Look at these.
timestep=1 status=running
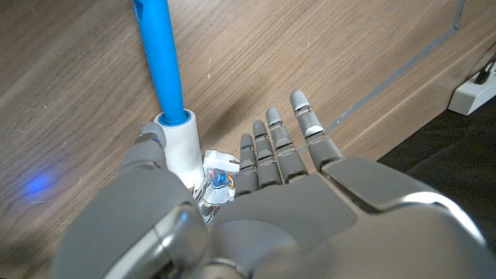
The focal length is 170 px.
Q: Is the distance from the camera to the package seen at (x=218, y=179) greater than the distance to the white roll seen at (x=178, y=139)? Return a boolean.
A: True
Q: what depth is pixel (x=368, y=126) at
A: About 16.1 in
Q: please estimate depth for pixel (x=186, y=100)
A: About 9.3 in
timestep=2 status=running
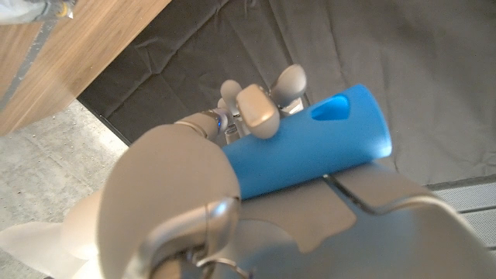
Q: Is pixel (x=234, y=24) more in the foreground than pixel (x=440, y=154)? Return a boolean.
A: True
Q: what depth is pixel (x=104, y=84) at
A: About 25.0 in
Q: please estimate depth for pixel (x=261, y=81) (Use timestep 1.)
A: About 10.2 in
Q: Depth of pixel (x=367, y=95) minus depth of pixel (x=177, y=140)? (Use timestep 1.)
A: About 5.6 in
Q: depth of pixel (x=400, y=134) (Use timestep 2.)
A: About 19.8 in
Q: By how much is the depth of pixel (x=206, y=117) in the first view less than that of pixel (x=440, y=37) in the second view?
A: 4.4 in
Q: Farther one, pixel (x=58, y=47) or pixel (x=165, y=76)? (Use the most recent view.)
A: Pixel (x=165, y=76)
